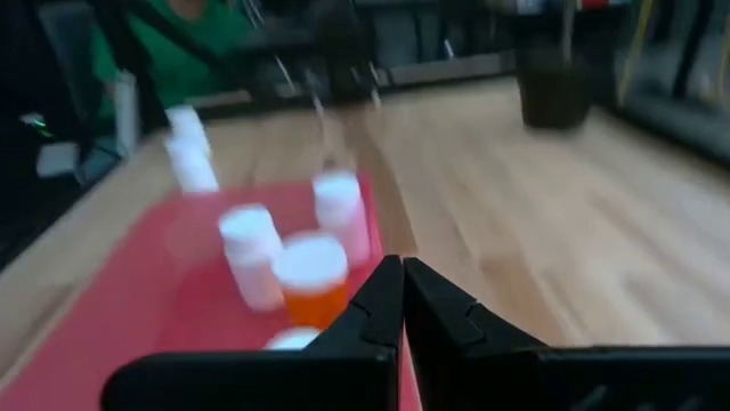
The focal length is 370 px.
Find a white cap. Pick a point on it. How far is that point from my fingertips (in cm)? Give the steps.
Where the fingertips would meet: at (407, 271), depth ≈ 10.9 cm
White cap: at (310, 264), depth ≈ 22.2 cm
Forward = object depth - fingertip depth = 22.2 - 10.9 = 11.3 cm
Right of the fingertips ≈ -4.7 cm
Down from the fingertips ≈ 1.5 cm
Distance = √(forward² + right² + down²) = √(11.3² + (-4.7)² + 1.5²) = 12.3 cm
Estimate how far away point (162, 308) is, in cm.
29.3
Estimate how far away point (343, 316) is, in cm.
6.7
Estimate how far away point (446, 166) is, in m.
0.45
